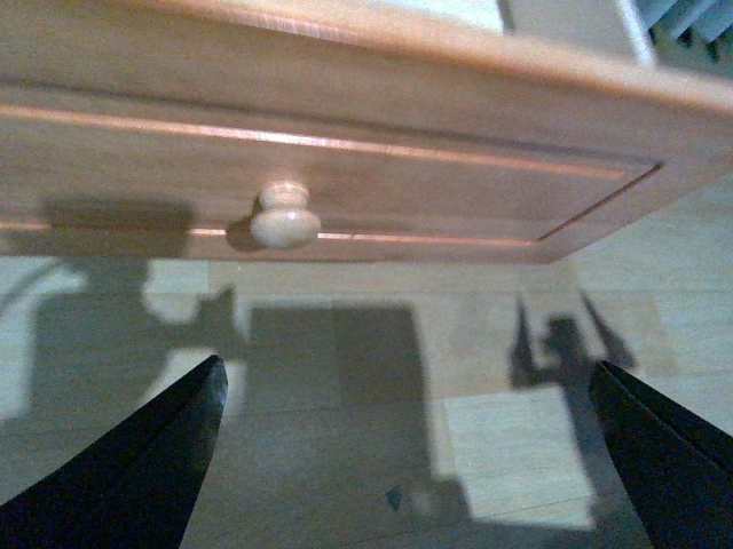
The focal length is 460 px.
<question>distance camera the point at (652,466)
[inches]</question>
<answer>3.2 in</answer>
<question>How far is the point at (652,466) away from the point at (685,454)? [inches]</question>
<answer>0.4 in</answer>
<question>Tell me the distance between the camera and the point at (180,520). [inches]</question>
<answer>3.3 in</answer>
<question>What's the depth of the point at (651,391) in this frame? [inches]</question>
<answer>3.4 in</answer>
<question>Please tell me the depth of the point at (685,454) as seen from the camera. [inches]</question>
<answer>2.9 in</answer>
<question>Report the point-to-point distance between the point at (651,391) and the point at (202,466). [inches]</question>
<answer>3.5 in</answer>
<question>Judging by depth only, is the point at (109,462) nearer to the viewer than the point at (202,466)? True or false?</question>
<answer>true</answer>
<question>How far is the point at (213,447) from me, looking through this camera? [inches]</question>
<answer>3.8 in</answer>
